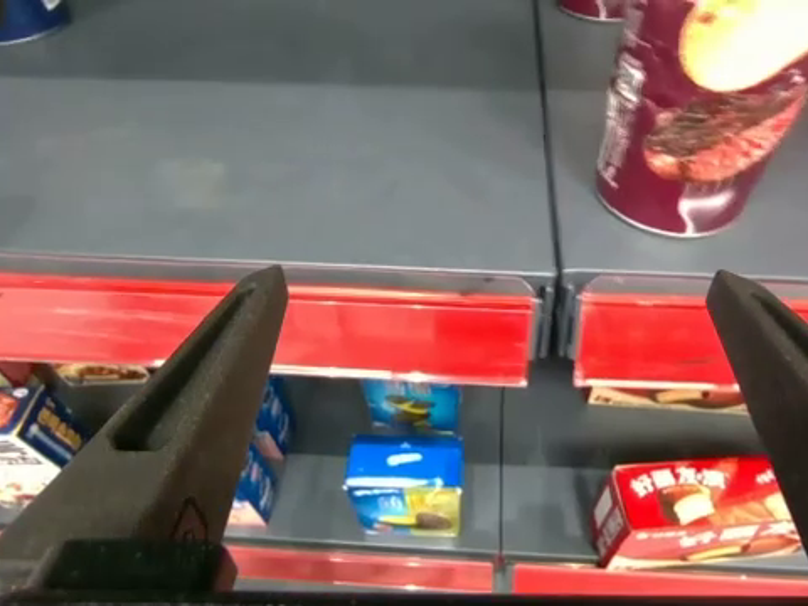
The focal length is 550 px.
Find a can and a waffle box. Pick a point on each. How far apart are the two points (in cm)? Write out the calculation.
Can: at (721, 59), depth: about 16.8 cm
Waffle box: at (687, 512), depth: about 43.0 cm
Offset in the image plane: about 26.0 cm
Depth offset = 43.0 - 16.8 = 26.2 cm
Distance = sqrt(offset in the image plane^2 + depth offset^2) = sqrt(26.0^2 + 26.2^2) = 36.9 cm
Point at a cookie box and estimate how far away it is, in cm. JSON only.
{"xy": [5, 436], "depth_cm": 41.6}
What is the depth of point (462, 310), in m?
0.22
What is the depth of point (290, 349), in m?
0.23
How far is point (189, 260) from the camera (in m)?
0.22
